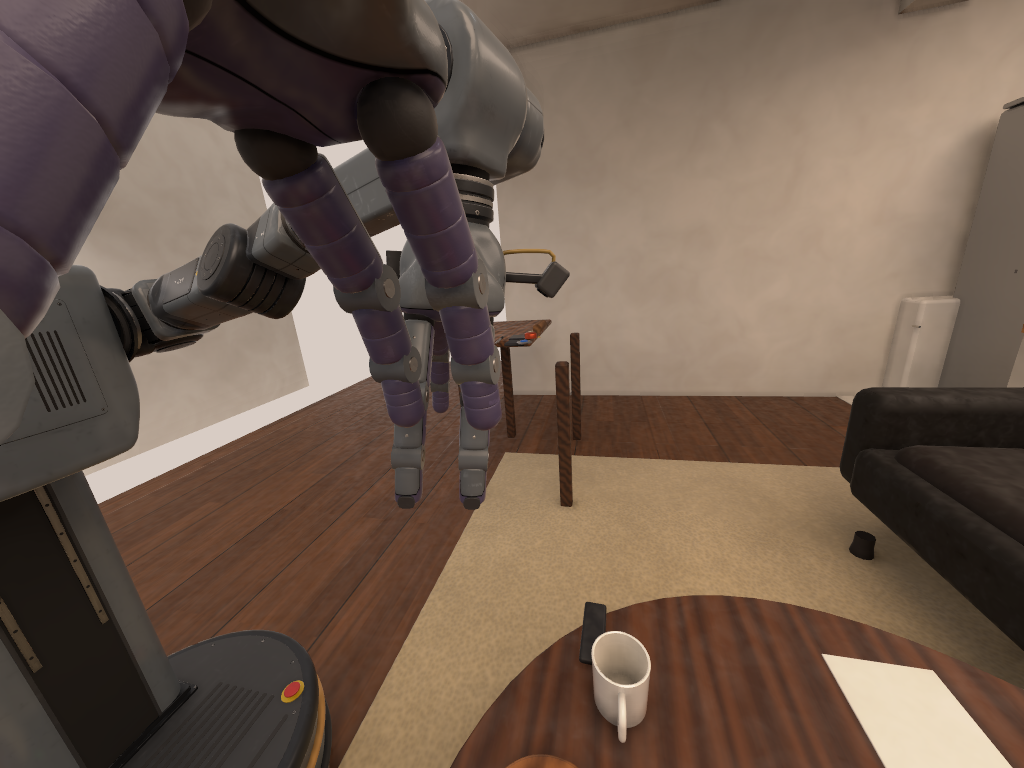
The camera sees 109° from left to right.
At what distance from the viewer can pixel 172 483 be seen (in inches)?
95.70

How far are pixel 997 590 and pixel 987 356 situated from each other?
2432mm

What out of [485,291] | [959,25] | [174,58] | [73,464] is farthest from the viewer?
[959,25]

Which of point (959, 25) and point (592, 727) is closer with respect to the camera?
point (592, 727)

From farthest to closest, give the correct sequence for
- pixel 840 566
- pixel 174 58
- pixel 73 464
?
pixel 840 566 > pixel 73 464 > pixel 174 58

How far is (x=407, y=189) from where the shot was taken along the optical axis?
0.12 m

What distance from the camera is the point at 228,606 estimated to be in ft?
4.71

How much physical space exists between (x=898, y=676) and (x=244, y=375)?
469.5cm

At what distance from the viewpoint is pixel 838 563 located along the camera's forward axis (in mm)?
1401

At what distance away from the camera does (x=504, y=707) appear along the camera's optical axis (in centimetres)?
61.2

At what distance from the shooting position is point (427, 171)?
0.370ft

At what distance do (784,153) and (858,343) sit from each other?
156.0cm

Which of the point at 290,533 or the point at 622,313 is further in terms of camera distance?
the point at 622,313

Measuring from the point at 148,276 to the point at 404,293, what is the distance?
406.4 cm

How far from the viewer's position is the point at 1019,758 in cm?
50.7

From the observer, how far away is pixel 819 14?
240.6 centimetres

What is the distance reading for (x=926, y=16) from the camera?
7.546 feet

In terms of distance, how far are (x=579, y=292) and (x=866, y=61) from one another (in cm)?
232.8

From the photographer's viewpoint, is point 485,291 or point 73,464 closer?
point 485,291

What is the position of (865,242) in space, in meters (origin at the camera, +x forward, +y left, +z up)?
(2.698, -2.590, 1.037)

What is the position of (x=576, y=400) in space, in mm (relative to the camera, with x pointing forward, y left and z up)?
(2519, -441, -113)

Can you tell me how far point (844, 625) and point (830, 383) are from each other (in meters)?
3.08

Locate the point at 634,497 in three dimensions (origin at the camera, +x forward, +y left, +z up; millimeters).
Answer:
(1891, -629, -583)
